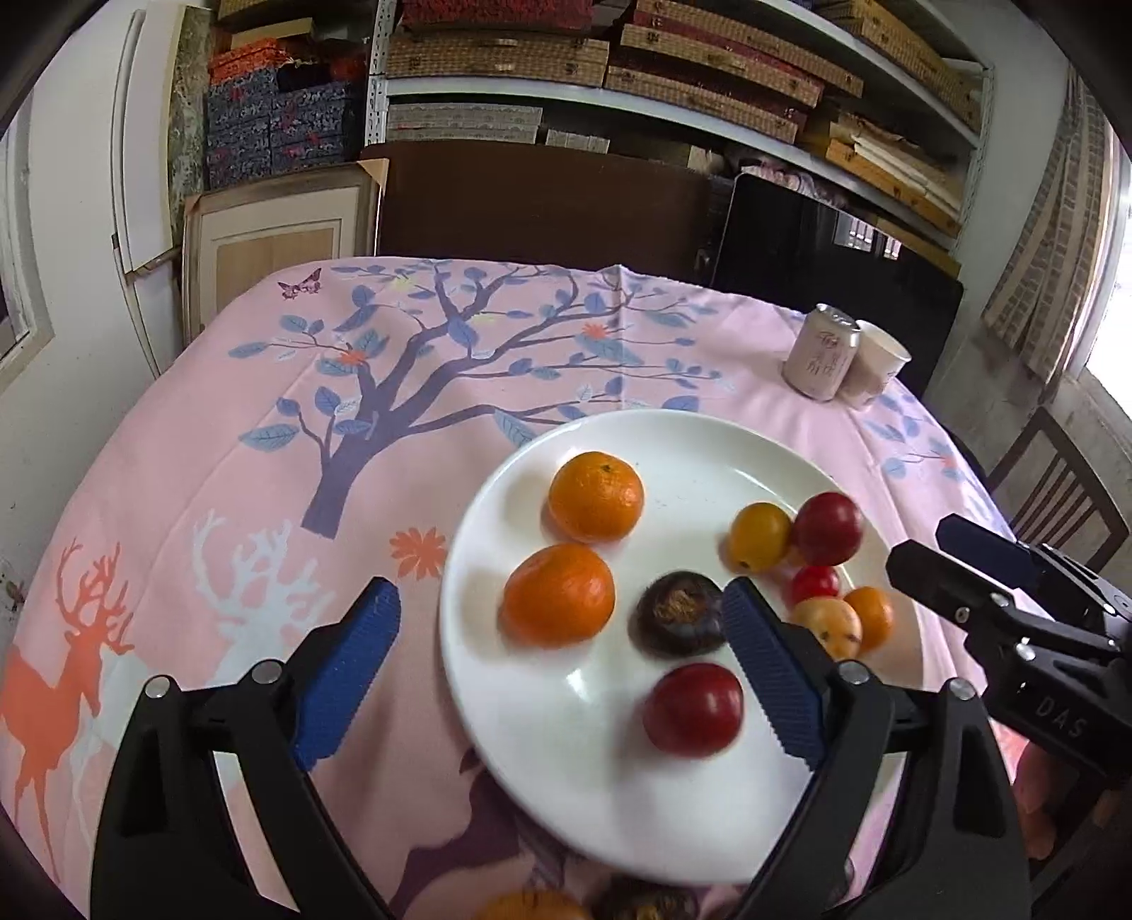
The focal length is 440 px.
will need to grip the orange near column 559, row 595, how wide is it 0.04 metres
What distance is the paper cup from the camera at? 0.35 metres
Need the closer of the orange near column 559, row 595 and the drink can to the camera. the orange
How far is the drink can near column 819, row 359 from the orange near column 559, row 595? 0.37 metres
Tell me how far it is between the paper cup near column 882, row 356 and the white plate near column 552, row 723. 0.44 metres
